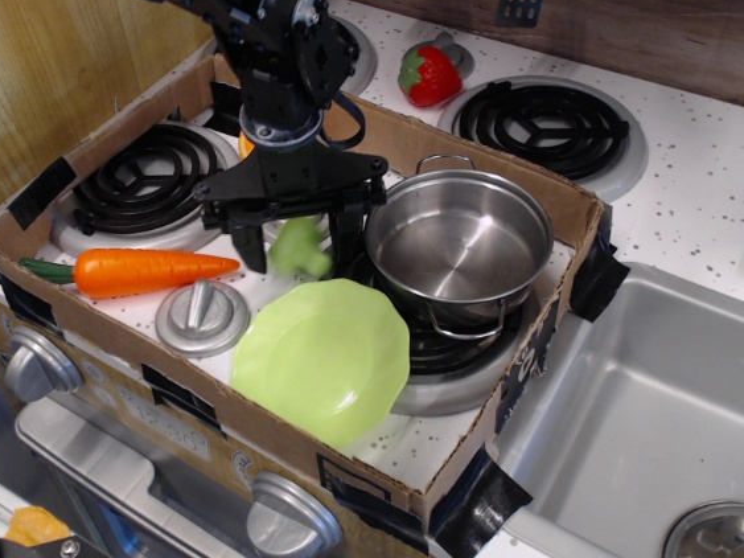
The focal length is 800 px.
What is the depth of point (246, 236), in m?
0.428
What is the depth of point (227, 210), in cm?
42.4
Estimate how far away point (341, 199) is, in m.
0.430
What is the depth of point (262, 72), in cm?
35.0
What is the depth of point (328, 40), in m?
0.346
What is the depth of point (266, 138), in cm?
37.3
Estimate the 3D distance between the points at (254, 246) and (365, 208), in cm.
6.4
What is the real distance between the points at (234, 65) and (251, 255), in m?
0.118
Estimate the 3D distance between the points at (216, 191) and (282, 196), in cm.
3.5
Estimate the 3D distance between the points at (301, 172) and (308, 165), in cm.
0.5
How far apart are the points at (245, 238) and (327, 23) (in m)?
0.135
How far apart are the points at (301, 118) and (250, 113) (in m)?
0.025
